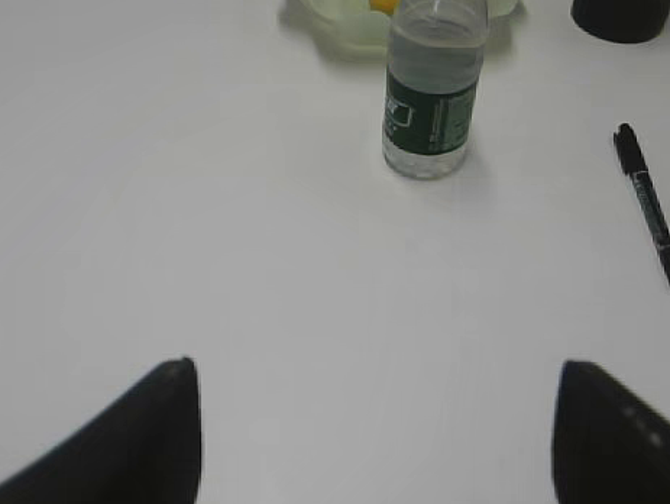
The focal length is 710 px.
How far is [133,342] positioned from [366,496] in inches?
6.11

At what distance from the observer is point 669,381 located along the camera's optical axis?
15.41 inches

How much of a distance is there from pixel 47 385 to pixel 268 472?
0.130 meters

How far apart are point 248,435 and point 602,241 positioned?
251 mm

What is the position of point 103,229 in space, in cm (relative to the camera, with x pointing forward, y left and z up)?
(45.9, 14.7, 1.5)

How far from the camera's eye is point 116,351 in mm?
405

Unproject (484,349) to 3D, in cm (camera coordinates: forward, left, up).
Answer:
(40.4, -8.5, -5.5)

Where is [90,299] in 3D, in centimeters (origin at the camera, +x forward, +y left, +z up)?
(42.7, 14.3, -2.7)

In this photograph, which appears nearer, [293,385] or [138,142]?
[293,385]

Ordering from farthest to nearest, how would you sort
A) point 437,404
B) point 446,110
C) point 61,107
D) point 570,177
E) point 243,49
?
point 243,49 > point 61,107 > point 570,177 > point 446,110 > point 437,404

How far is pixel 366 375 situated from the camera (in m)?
0.394

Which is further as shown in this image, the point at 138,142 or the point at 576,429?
the point at 138,142

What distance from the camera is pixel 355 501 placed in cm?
35.3

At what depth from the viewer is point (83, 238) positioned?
455mm

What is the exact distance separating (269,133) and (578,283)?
237 millimetres

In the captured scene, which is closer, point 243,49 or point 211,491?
point 211,491

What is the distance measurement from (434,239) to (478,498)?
16.3 centimetres

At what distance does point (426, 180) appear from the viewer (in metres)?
0.486

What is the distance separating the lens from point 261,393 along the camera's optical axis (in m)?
0.388

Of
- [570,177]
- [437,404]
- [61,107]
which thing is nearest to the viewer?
[437,404]

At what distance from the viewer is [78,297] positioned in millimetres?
427

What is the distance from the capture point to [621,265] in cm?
44.0

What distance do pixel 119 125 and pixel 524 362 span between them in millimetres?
328
